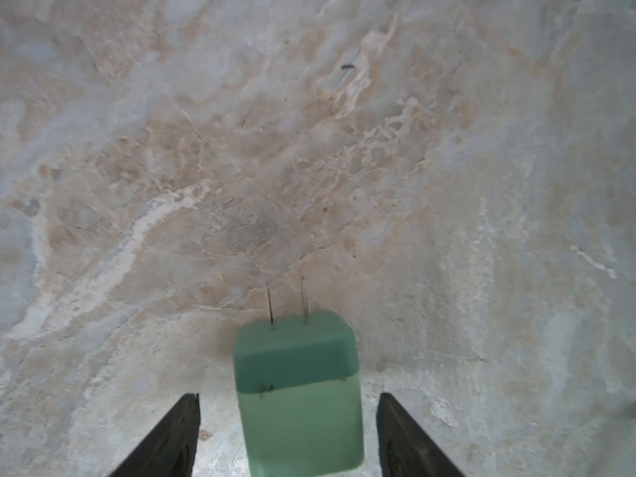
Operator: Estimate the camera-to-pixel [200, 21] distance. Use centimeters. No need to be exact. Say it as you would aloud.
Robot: ten centimetres
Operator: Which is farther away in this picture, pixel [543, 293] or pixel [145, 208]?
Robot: pixel [543, 293]
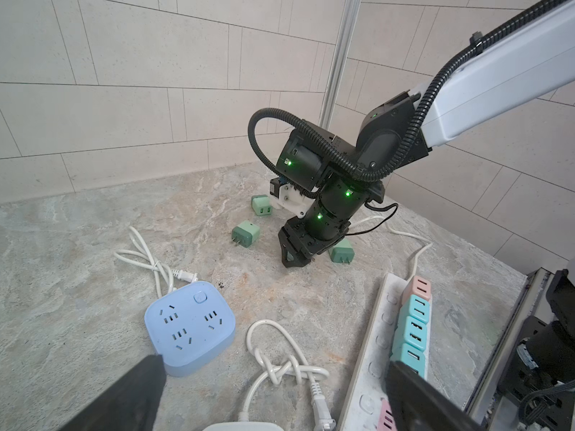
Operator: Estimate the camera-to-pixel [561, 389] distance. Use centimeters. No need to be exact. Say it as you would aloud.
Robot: thirty-two centimetres
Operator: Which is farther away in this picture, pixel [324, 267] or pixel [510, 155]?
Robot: pixel [510, 155]
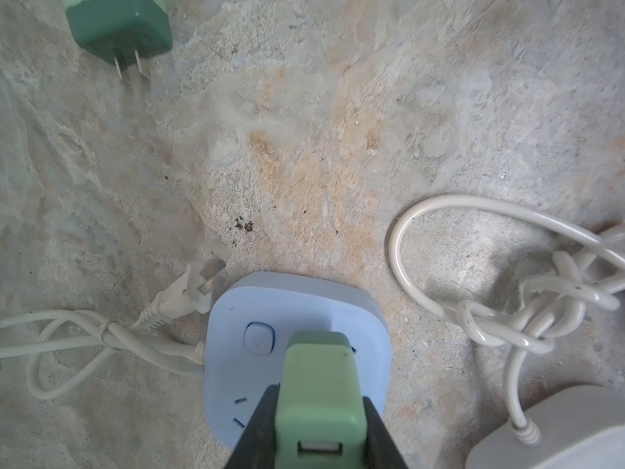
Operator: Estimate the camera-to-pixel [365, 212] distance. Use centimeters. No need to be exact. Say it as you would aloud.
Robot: fifteen centimetres
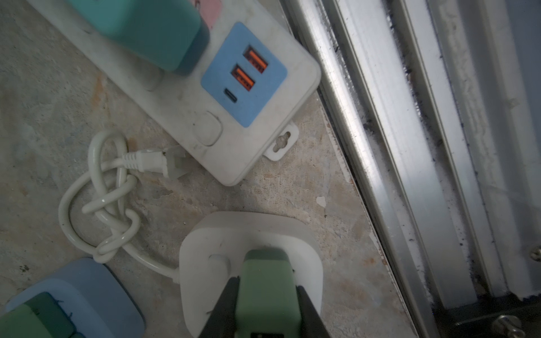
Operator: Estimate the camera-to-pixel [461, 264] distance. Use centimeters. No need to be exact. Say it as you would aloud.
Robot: thirteen centimetres
